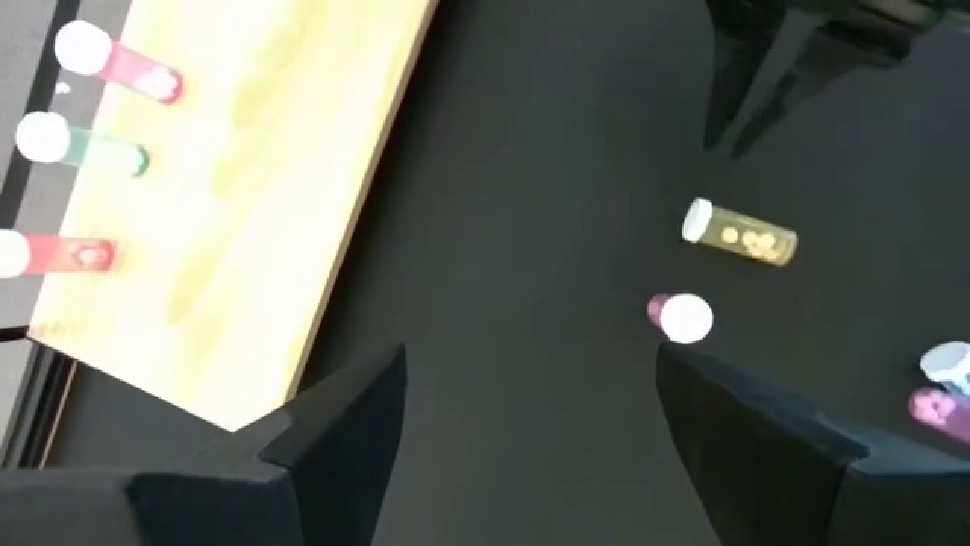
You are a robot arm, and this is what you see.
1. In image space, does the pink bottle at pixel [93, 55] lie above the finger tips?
Yes.
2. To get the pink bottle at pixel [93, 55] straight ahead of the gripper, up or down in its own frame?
Up.
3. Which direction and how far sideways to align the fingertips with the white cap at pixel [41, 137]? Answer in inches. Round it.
Left by 10 inches.
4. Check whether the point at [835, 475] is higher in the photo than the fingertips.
No.
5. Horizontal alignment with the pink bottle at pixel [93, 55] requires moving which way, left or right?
Left.
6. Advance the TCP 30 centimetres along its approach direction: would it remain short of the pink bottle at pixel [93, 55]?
No.
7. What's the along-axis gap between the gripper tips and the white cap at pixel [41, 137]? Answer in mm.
Approximately 190 millimetres.
